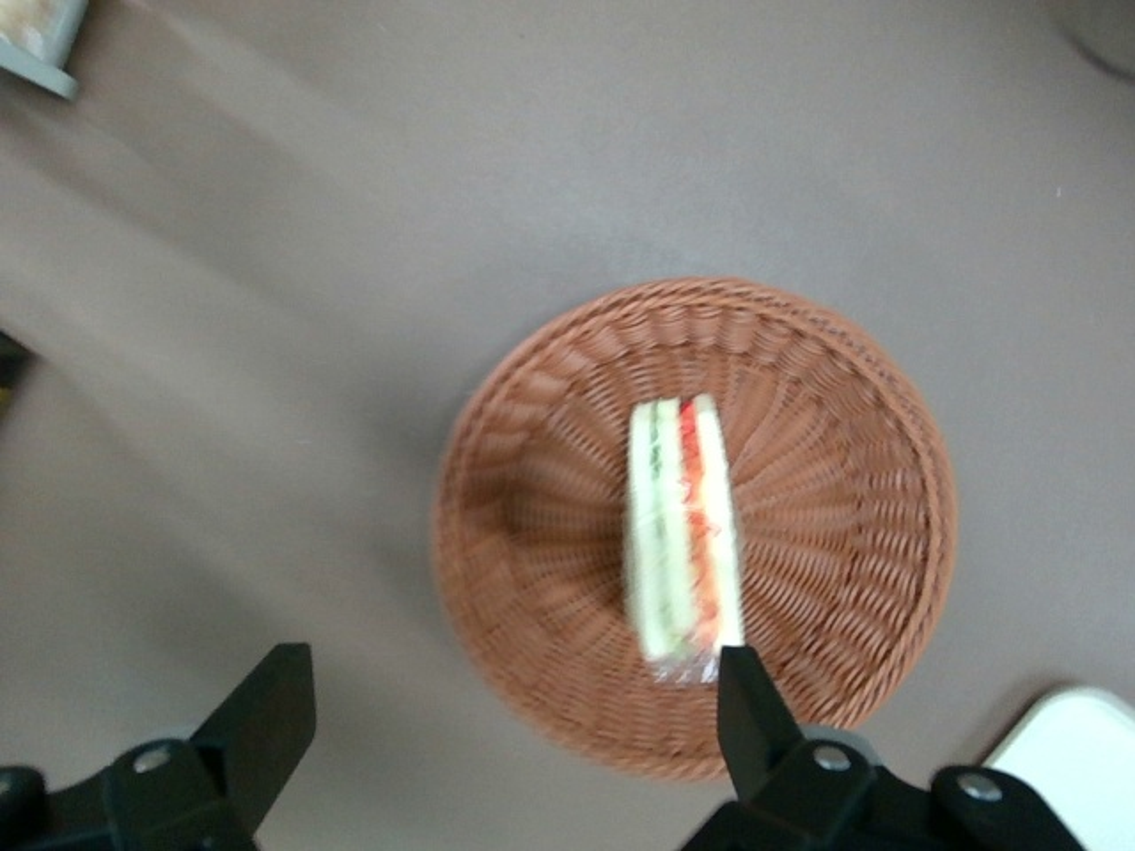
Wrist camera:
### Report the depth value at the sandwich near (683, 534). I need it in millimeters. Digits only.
348

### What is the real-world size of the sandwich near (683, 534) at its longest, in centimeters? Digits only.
15.7

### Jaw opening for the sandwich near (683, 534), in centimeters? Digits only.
5.7

